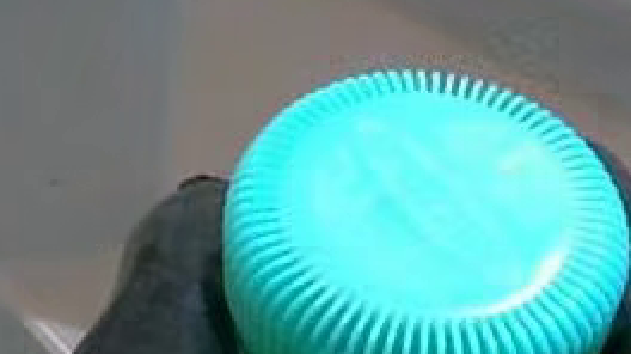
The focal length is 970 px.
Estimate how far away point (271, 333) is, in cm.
7.1
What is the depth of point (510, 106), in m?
0.084
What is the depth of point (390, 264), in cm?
7.2
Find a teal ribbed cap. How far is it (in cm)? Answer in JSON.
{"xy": [429, 245], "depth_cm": 7.3}
